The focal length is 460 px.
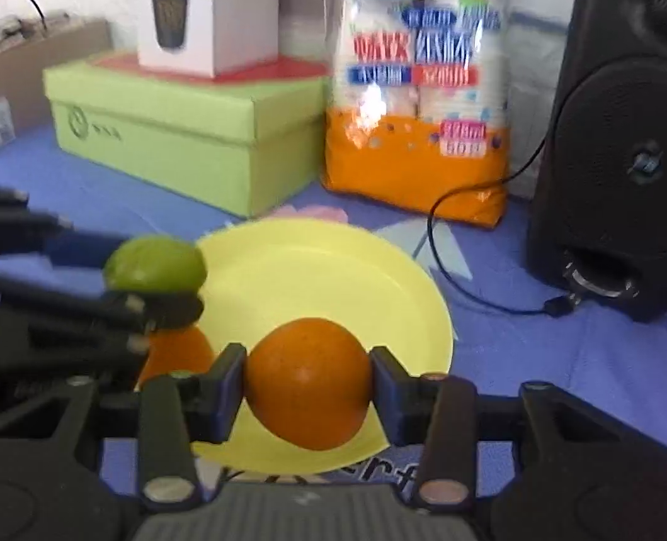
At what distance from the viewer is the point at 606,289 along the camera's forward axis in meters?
0.285

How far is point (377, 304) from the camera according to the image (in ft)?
0.975

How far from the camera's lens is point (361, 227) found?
1.170 ft

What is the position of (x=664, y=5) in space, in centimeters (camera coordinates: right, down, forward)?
(18.8, -14.1, 17.9)

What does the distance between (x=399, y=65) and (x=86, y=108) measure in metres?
0.300

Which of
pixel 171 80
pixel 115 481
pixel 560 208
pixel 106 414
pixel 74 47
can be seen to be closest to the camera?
pixel 106 414

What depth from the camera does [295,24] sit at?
1.375ft

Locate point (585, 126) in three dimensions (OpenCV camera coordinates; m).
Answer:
(0.150, -0.082, 0.239)

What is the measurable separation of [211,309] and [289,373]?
0.598 feet

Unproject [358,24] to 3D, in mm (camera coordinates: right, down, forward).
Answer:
(21, -181, 313)

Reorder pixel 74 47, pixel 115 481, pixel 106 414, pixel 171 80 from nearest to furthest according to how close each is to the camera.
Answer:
pixel 106 414 → pixel 115 481 → pixel 171 80 → pixel 74 47

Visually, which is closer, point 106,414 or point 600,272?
point 106,414

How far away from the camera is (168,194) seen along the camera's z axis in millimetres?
385

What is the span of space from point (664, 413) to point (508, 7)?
30.5 cm

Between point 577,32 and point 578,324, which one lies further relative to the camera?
point 578,324

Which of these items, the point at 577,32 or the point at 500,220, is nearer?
the point at 577,32

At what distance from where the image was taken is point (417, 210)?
1.212ft

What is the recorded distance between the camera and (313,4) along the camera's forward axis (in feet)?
1.314

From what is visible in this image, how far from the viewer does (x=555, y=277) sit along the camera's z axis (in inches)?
12.03

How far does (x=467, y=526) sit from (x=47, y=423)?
74 mm

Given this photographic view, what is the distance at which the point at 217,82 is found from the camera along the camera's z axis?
341mm

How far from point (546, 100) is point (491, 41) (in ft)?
0.327

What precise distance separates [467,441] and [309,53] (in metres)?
0.437
